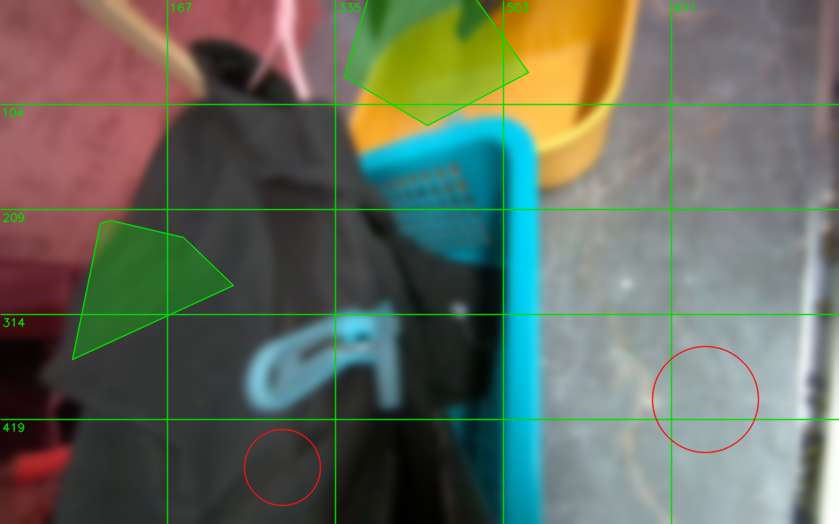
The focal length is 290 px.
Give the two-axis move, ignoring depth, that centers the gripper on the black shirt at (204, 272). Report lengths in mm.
108 mm to the left; 15 mm up

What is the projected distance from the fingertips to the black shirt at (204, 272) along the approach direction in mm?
around 69 mm

